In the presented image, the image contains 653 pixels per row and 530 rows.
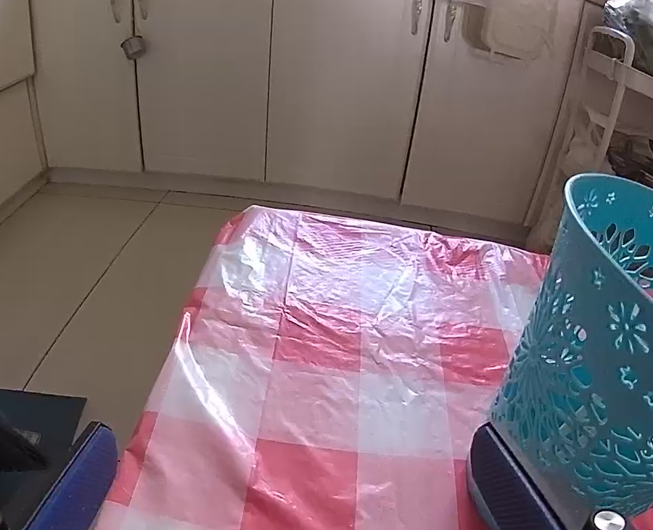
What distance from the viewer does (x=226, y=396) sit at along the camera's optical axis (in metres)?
0.239

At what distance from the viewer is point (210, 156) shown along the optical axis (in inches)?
46.67

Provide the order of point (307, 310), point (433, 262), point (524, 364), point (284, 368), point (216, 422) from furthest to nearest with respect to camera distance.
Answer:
point (433, 262), point (307, 310), point (284, 368), point (216, 422), point (524, 364)

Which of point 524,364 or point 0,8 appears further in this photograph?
point 0,8

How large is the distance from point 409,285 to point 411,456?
0.484 feet

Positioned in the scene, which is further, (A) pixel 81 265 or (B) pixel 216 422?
(A) pixel 81 265

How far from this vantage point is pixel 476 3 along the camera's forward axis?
2.564 feet

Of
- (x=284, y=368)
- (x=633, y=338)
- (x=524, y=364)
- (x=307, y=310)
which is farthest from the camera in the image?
(x=307, y=310)

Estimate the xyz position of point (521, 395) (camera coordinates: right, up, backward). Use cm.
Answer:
(8.2, -5.2, -16.8)

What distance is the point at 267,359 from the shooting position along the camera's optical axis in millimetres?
266

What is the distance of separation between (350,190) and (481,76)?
0.466 meters

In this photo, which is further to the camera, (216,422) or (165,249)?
(165,249)

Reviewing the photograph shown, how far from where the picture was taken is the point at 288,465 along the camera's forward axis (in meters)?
0.211

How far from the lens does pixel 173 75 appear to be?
1040mm

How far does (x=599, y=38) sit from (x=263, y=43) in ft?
2.592

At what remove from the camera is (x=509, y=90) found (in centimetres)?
97.0

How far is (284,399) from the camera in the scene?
0.804ft

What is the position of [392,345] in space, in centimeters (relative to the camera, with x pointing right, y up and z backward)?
(4.4, -5.3, -29.0)

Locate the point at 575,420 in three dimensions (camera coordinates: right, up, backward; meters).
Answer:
(0.089, -0.052, -0.133)

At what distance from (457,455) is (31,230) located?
1257mm

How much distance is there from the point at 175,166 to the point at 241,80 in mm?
331

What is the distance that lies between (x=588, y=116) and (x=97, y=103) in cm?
126.1

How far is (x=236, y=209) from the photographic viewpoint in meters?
1.223
